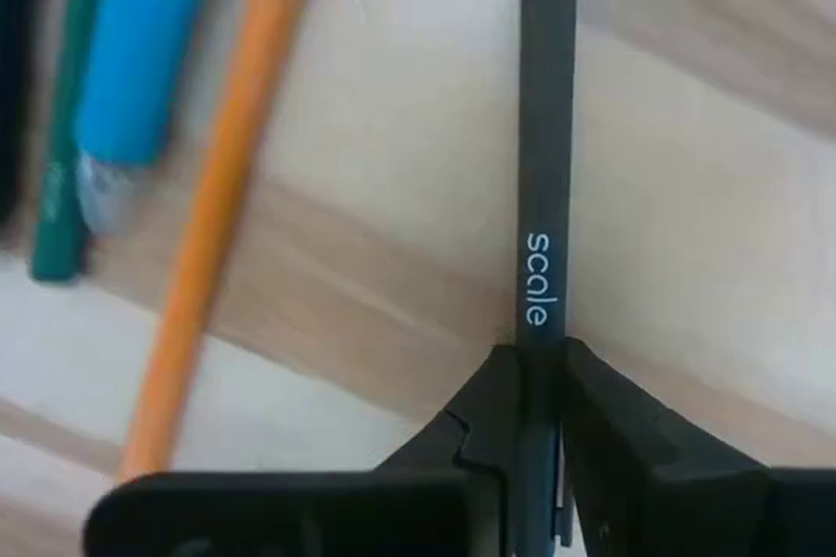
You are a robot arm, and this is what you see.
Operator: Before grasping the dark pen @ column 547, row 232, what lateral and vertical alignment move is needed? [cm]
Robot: 0.0 cm right / 3.2 cm up
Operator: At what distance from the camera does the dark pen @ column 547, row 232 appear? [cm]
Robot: 9.2 cm
